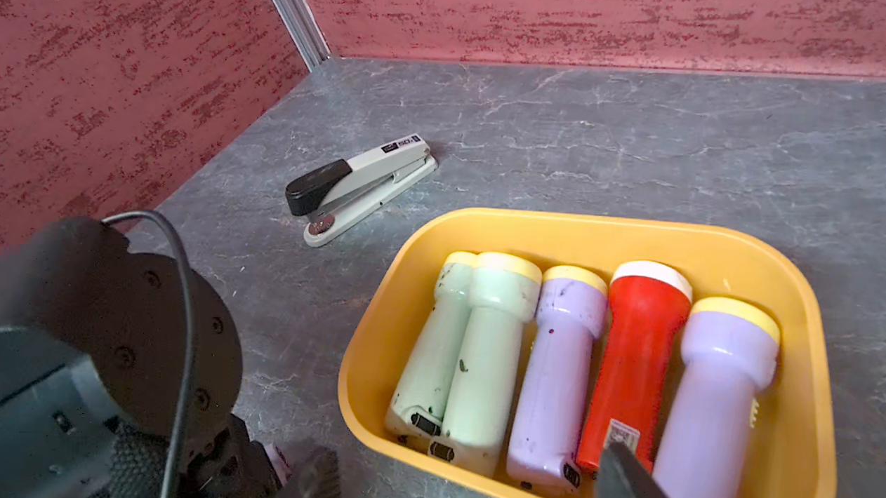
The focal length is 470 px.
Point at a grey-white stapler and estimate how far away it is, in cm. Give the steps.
Pixel: (340, 191)
Edge pixels: (300, 215), (430, 151)
Span in pixels = sqrt((430 - 300)^2 + (215 - 151)^2) = 145 px
Physical span: about 14.1 cm
Distance = focal length * physical span / span in pixels = 470 * 14.1 / 145 = 45.7 cm
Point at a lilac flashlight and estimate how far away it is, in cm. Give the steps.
Pixel: (570, 316)
Edge pixels: (525, 374), (586, 383)
Span in pixels = sqrt((586 - 525)^2 + (383 - 374)^2) = 62 px
Physical span: about 3.5 cm
Distance = focal length * physical span / span in pixels = 470 * 3.5 / 62 = 26.5 cm
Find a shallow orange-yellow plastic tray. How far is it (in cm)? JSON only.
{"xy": [729, 264], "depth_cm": 27.5}
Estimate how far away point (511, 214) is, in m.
0.33
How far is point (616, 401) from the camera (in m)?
0.26
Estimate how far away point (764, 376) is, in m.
0.24
